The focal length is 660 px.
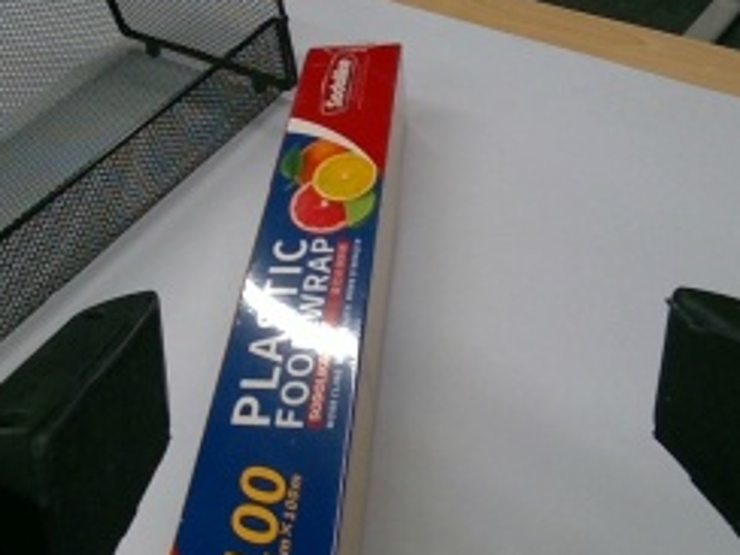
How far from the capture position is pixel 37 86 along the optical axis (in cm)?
47.2

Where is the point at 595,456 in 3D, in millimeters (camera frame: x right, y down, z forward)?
(89, 71, 262)

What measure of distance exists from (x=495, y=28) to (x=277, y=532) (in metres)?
0.40

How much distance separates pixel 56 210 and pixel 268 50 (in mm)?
155

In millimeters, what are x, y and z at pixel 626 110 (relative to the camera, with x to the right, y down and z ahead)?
(149, -97, 387)

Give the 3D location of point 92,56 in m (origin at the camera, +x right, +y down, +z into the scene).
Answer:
(-0.209, -0.167, 0.489)

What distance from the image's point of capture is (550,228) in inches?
13.28

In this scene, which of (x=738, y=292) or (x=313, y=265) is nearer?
(x=313, y=265)

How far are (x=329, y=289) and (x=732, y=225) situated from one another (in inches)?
8.20

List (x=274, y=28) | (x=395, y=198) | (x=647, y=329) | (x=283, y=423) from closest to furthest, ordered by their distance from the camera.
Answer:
1. (x=283, y=423)
2. (x=647, y=329)
3. (x=395, y=198)
4. (x=274, y=28)

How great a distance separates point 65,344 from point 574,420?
9.17 inches

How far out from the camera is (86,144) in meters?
0.42

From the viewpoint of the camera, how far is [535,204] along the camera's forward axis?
348 millimetres

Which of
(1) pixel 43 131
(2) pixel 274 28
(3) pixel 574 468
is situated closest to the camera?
(3) pixel 574 468

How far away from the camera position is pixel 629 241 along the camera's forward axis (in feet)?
1.07

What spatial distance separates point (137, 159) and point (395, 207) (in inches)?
5.29

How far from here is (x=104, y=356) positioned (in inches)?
3.04

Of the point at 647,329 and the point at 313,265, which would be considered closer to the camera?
the point at 313,265

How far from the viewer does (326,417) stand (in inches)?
8.74

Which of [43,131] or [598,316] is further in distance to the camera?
[43,131]

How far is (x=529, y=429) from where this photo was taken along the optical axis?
0.891 ft

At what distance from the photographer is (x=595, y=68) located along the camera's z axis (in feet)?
1.36

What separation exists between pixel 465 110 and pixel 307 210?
161 mm
